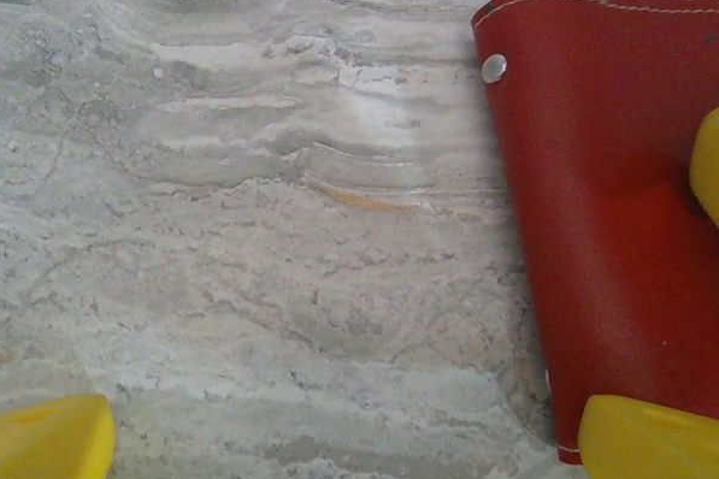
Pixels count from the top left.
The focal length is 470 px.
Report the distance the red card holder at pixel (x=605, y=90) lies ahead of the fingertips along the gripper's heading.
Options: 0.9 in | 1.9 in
1.9 in
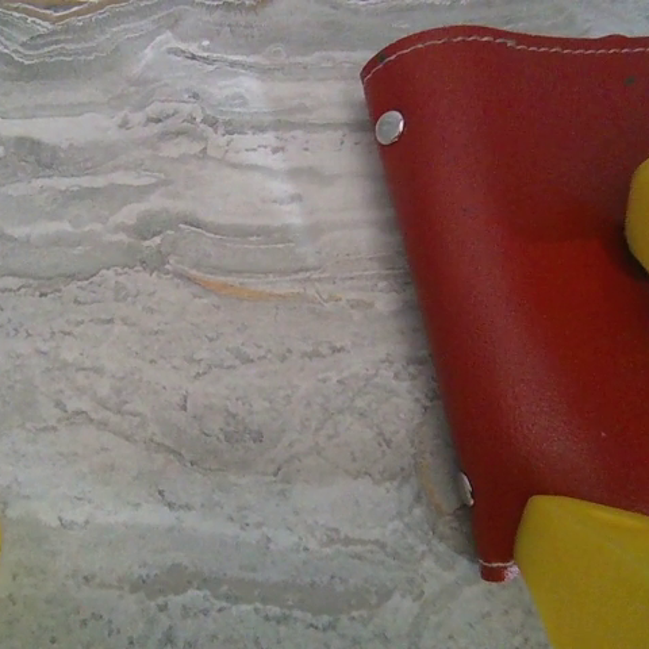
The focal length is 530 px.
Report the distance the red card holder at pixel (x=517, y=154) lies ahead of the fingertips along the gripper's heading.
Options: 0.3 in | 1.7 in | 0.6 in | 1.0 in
1.7 in
